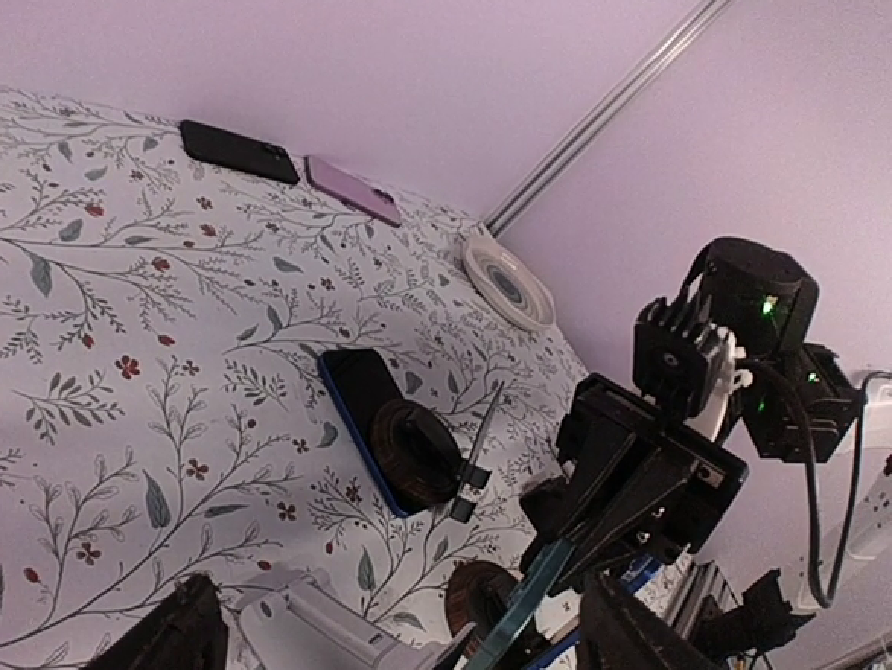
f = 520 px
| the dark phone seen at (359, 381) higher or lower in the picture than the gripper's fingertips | higher |
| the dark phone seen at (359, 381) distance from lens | 16.5 inches |
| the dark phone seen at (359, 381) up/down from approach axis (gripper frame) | down by 4.8 inches |
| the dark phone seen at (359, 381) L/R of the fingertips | left |
